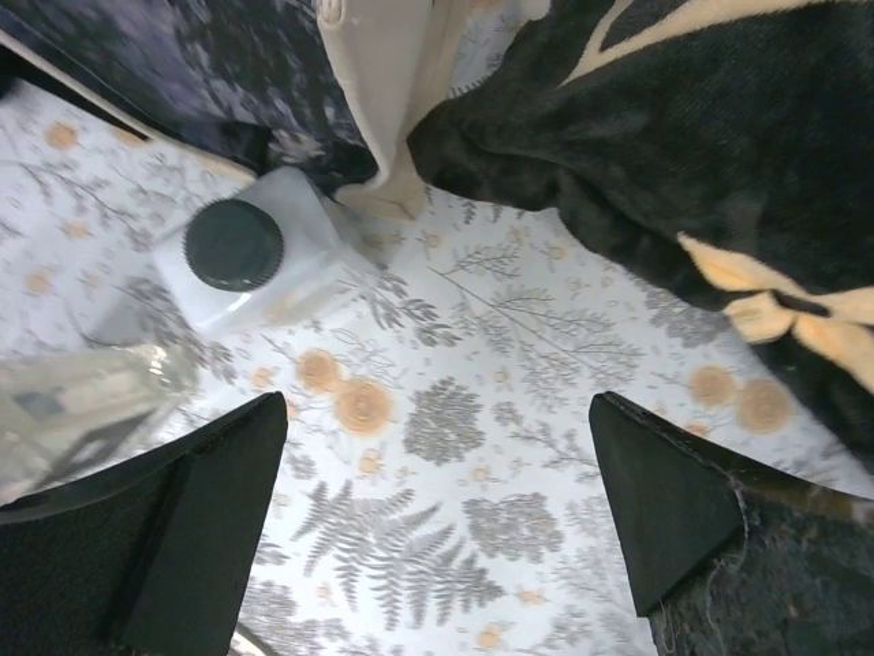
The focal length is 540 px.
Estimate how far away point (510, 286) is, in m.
0.381
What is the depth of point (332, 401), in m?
0.383
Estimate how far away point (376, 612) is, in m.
0.387
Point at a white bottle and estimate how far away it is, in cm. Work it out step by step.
Pixel: (268, 256)
Edge pixels: (179, 307), (344, 218)
Apparent size = sqrt((344 - 179)**2 + (307 - 218)**2) = 187 px
Physical size ~ 7.7 cm
Distance from the camera = focal length * physical size / apparent size = 540 * 7.7 / 187 = 22.2 cm
